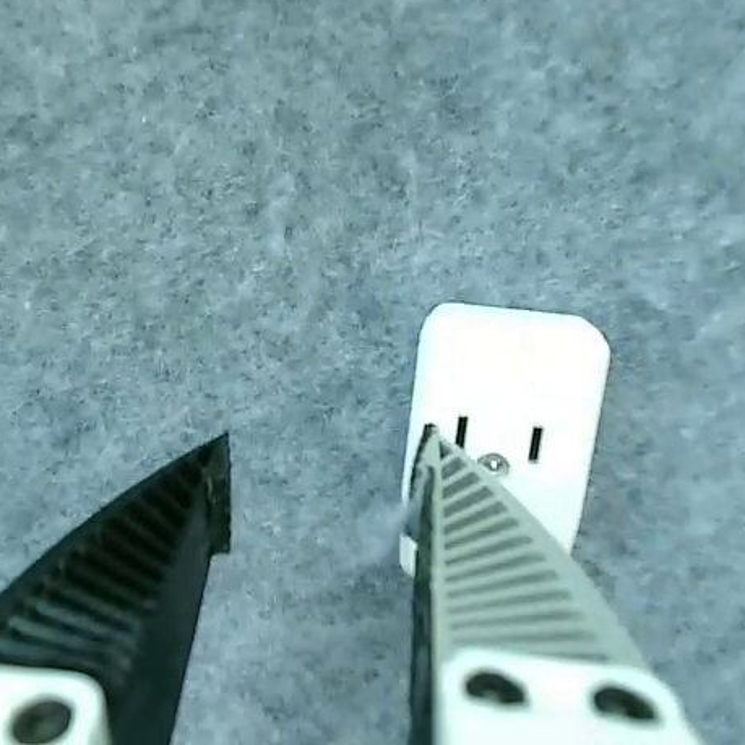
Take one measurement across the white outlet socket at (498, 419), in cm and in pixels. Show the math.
Physical size ≈ 3.3 cm
Endpoints: (412, 404), (594, 437)
Size in the image = sqrt((594 - 412)^2 + (437 - 404)^2) = 185 px
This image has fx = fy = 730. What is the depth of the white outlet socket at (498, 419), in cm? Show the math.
Distance from the camera = focal length * physical size / size in the image = 730 * 3.3 / 185 = 13.0 cm
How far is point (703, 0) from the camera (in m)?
0.12
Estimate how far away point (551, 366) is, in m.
0.13
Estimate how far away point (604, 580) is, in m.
0.15
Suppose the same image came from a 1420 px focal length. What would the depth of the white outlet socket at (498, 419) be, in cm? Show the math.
Distance from the camera = focal length * physical size / size in the image = 1420 * 3.3 / 185 = 25.3 cm
